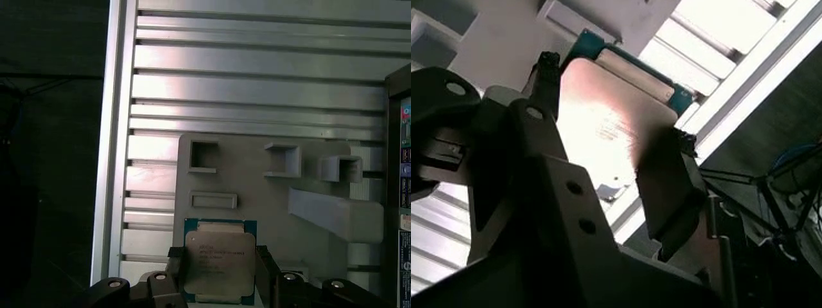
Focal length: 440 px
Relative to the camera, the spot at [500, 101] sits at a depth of 0.115 m.
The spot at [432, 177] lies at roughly 0.100 m from the camera.
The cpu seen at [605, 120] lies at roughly 0.147 m from the camera.
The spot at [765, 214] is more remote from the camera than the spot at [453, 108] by 1.182 m.
